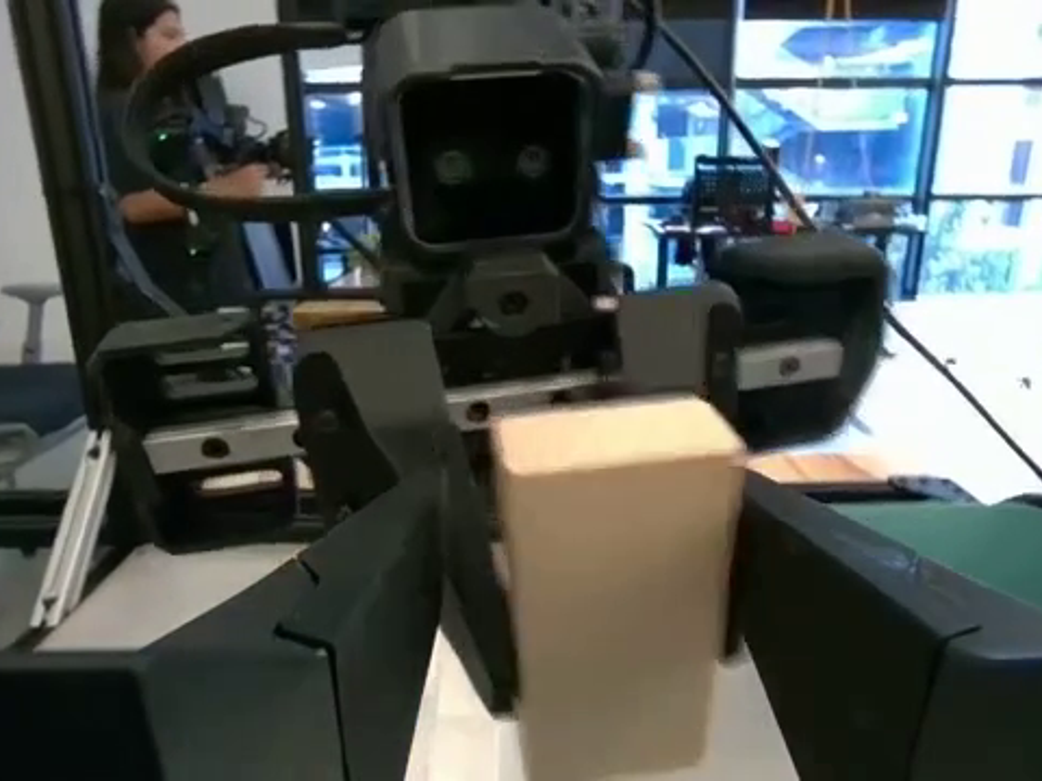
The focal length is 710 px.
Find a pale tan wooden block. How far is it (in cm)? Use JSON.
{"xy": [619, 474], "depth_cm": 8.1}
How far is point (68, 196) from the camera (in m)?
0.52
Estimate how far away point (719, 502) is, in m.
0.09
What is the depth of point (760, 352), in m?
0.18
